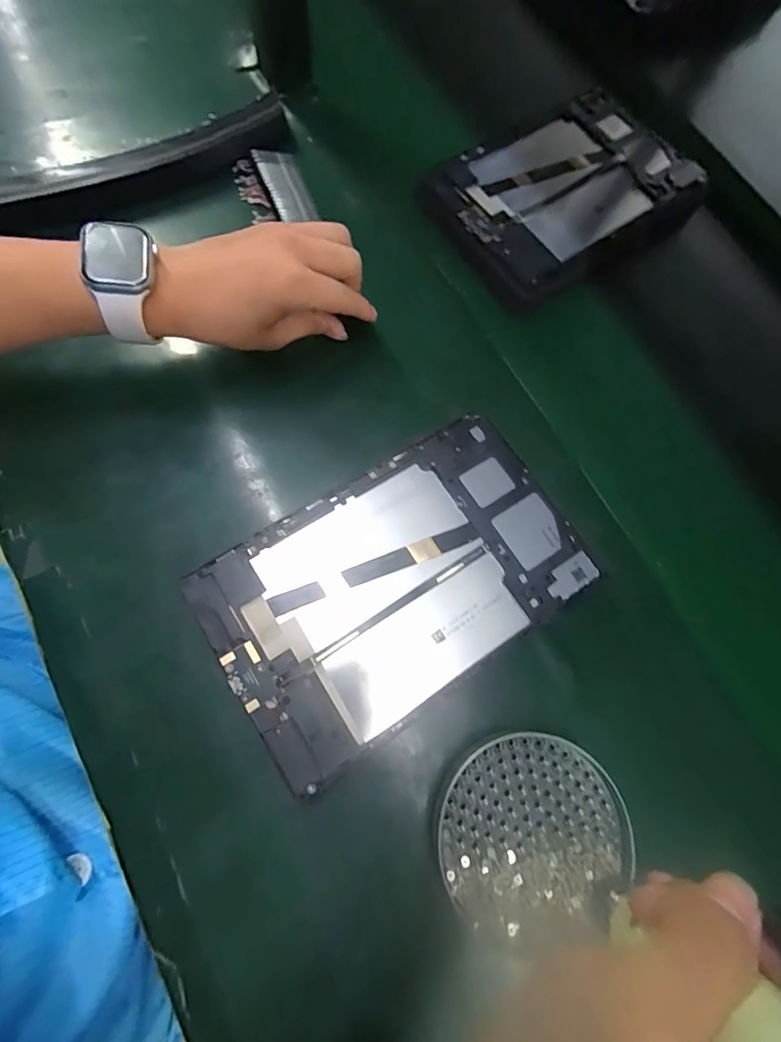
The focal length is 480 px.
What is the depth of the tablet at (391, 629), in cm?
31.2
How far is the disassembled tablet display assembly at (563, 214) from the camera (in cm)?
43.2
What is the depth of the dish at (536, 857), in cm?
28.4
